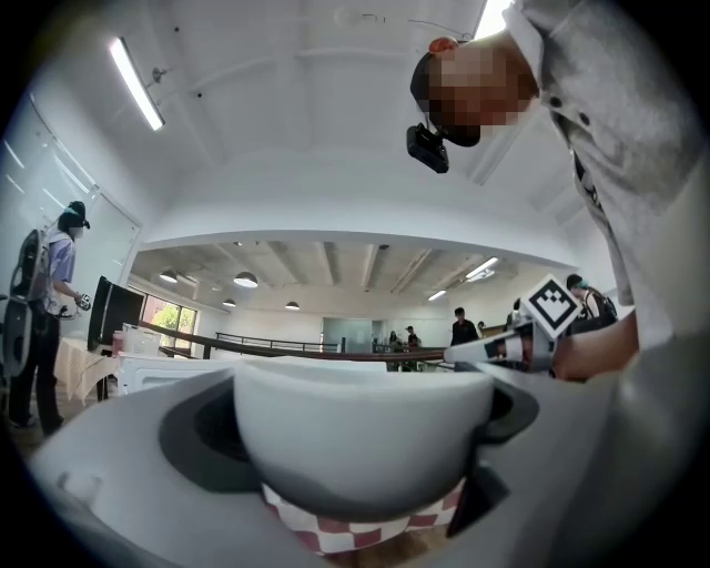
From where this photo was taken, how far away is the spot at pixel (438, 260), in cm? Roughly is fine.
about 467 centimetres
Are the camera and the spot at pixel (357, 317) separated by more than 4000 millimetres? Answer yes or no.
yes
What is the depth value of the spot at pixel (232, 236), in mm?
about 1642 millimetres
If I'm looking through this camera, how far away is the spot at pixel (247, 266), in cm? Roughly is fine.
about 489 centimetres
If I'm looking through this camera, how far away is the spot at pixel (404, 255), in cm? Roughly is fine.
about 484 centimetres
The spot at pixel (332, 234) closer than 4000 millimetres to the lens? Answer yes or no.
yes
